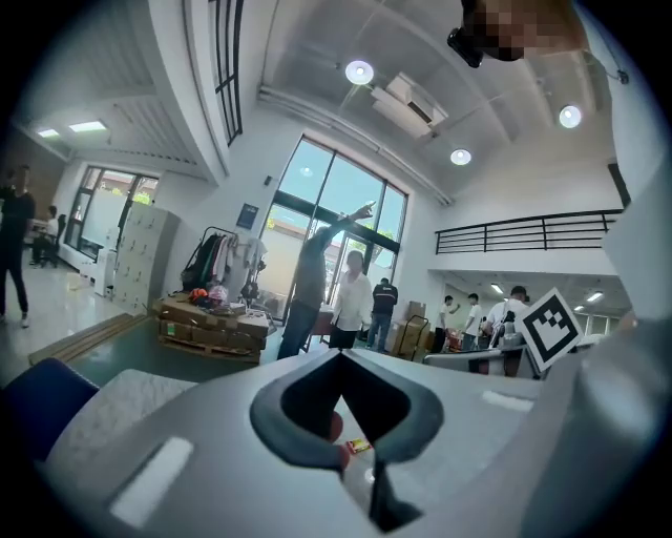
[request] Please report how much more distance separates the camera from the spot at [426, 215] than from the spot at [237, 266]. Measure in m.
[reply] 1.90
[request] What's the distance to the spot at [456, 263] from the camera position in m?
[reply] 3.64
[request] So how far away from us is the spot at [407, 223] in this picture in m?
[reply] 4.09
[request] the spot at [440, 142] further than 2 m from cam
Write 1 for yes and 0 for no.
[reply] 1
